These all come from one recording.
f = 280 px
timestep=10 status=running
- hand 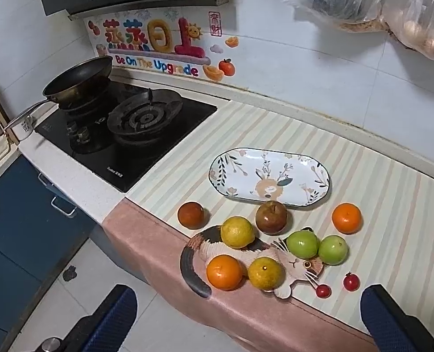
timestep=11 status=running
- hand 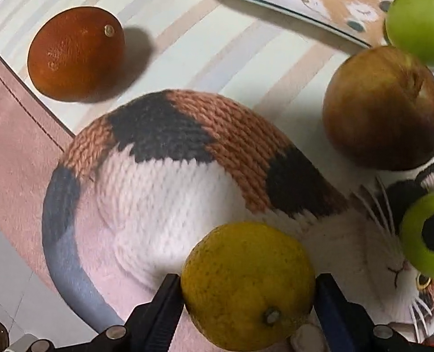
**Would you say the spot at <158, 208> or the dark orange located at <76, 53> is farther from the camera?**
The spot at <158, 208> is farther.

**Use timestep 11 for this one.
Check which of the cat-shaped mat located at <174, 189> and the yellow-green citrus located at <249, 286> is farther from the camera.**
The cat-shaped mat, I'd say.

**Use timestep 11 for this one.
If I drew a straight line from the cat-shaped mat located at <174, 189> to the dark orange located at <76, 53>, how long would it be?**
Around 8.8 cm, point to point.

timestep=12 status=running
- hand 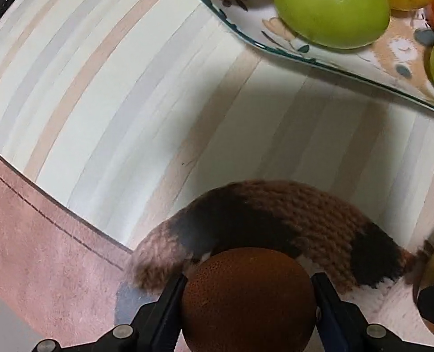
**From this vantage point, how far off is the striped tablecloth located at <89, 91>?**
Estimated at 14.3 cm.

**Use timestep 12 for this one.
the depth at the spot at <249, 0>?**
Looks like 14.0 cm.

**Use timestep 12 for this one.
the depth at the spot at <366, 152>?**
About 13.8 cm.

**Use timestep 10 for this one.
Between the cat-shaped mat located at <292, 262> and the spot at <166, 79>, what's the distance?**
~83.2 cm

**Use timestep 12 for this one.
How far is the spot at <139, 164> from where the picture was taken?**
Depth: 13.7 cm.

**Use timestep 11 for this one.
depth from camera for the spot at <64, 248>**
Somewhere near 14.2 cm.

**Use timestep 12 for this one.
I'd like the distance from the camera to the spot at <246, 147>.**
I'd say 13.8 cm.

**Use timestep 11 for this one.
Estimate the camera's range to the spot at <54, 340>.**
Roughly 85.5 cm from the viewpoint.

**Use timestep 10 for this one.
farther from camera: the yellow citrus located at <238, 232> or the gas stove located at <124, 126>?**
The gas stove is further away.

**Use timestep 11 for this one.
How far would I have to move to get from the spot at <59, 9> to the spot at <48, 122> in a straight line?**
Around 10.1 cm, point to point.

